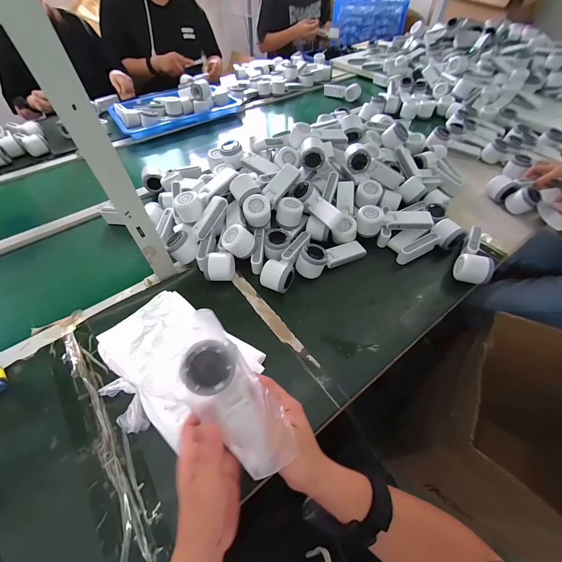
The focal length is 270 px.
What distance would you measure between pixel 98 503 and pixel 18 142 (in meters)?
1.103

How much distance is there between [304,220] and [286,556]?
24.73 inches

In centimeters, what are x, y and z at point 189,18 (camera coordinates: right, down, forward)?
(-46.8, -134.6, 138.0)

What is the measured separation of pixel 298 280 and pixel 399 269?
22.9cm

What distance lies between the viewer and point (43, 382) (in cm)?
45.4

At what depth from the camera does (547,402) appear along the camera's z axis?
81.6 centimetres

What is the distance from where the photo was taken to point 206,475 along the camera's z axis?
0.262 m

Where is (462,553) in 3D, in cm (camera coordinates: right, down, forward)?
(19.7, 29.5, 29.1)

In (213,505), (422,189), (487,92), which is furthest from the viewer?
(487,92)

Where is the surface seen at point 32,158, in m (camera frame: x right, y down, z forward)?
(-0.843, -0.416, 0.912)

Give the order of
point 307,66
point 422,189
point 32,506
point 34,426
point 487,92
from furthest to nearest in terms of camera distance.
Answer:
point 307,66
point 487,92
point 422,189
point 34,426
point 32,506

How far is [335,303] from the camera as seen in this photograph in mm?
554

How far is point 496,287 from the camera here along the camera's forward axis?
82.3 centimetres

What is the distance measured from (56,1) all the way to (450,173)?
2.663 m

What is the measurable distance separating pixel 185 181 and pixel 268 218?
26.4cm

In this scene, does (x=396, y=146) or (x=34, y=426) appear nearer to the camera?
(x=34, y=426)

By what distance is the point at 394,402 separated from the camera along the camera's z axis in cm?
103.7

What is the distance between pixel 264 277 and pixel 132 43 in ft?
5.117

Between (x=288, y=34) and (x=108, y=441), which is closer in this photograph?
(x=108, y=441)

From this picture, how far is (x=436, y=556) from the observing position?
293 mm

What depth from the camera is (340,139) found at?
0.748 meters

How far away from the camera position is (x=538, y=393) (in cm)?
82.5

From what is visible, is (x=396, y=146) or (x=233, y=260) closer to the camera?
(x=233, y=260)
